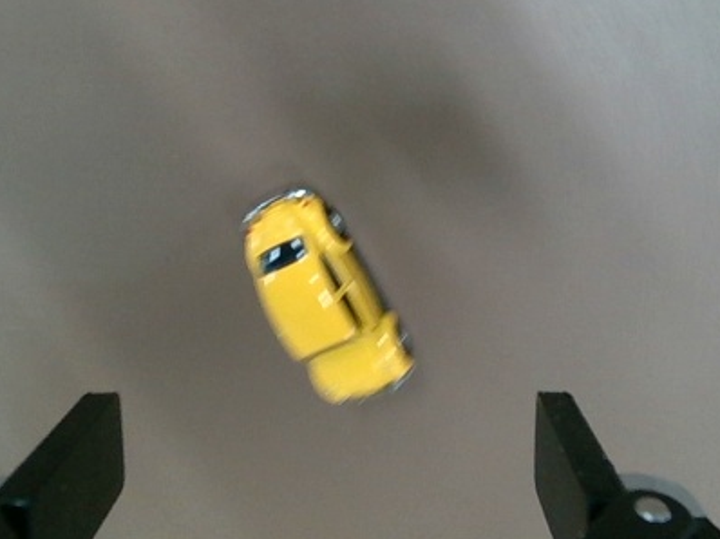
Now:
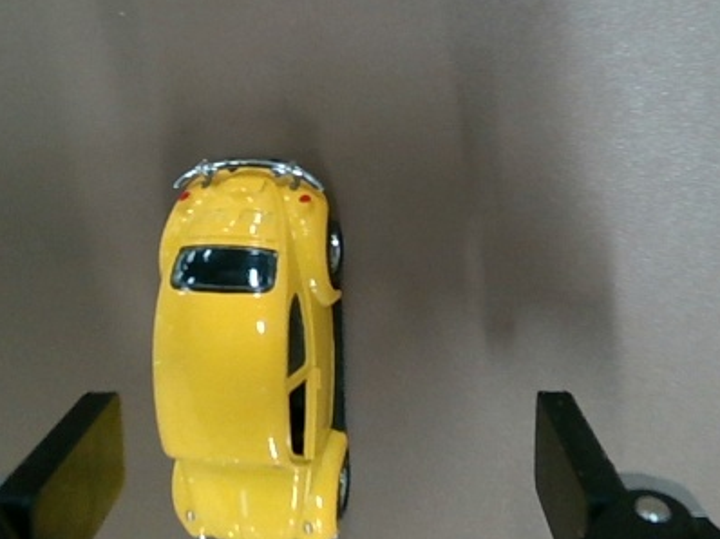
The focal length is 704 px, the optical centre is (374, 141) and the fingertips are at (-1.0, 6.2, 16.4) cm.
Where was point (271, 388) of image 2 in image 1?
[328, 303]
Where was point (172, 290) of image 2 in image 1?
[262, 278]
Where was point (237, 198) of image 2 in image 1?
[273, 219]
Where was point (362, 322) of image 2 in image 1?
[371, 252]
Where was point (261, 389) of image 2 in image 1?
[324, 306]
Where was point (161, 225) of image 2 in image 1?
[243, 253]
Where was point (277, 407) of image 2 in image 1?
[337, 311]
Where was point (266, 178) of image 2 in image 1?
[284, 203]
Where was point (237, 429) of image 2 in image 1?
[323, 330]
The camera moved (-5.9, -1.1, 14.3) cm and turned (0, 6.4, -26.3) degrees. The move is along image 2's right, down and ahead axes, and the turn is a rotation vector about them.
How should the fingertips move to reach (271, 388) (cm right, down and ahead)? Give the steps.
Same point in image 1: (328, 303)
Lens distortion: small
Corrected for the turn = (328, 303) rotated by (0, -6.4, 26.3) degrees = (182, 250)
Disparity in y = 250 − 388 = -138 px
Pixels from centre = 250 − 141 = 109 px
Depth = (focal length × move down − pixels from centre × move ahead) / disparity = (704 × (-1.1) − 109 × 14.3) / (-138) = (-774.4 − 1558.7) / (-138) = -2333.1 / (-138) = 16.9 cm
Right of the camera = (x − centre x) × depth / focal length = (271 − 374) × 16.9 / 704 = -2.5 cm
Down from the camera = (y − centre y) × depth / focal length = (388 − 141) × 16.9 / 704 = 5.9 cm
Offset = (right, down, depth) − fingertips = (-2.5, 5.9, 16.9) − (-1.0, 6.2, 16.4) = (-1.5, -0.3, 0.5) cm
Would closing now pinch that exact spot? yes
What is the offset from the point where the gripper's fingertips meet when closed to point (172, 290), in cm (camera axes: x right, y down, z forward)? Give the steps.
Same point in image 1: (262, 278)
Lens distortion: small
Corrected for the turn = (262, 278) rotated by (0, -6.4, 26.3) degrees = (131, 198)
Disparity in y = 198 − 290 = -92 px
Pixels from centre = 198 − 141 = 57 px
Depth = (focal length × move down − pixels from centre × move ahead) / disparity = (704 × (-1.1) − 57 × 14.3) / (-92) = (-774.4 − 815.1) / (-92) = -1589.5 / (-92) = 17.3 cm
Right of the camera = (x − centre x) × depth / focal length = (172 − 374) × 17.3 / 704 = -5.0 cm
Down from the camera = (y − centre y) × depth / focal length = (290 − 141) × 17.3 / 704 = 3.7 cm
Offset = (right, down, depth) − fingertips = (-5.0, 3.7, 17.3) − (-1.0, 6.2, 16.4) = (-4.0, -2.5, 0.9) cm
Would closing now pinch that exact spot? no
